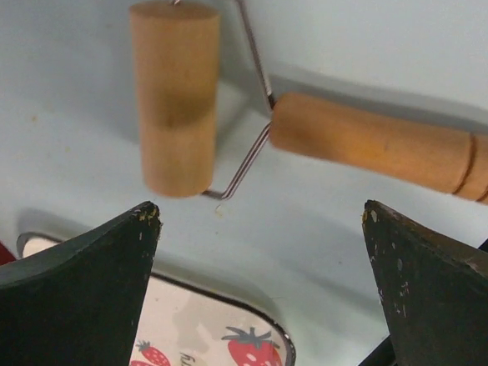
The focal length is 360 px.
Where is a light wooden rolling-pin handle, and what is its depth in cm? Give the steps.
Position in the image: (480, 167)
Opposite edges: (402, 179), (416, 122)
Span in pixels = √((416 − 402)² + (179 − 122)²) = 59 px
Physical span ≈ 2.5 cm
Depth = focal length × physical span / span in pixels = 360 × 2.5 / 59 = 15.3 cm
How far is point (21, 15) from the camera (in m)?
0.216
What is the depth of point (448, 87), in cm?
15.7
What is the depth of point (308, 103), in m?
0.165
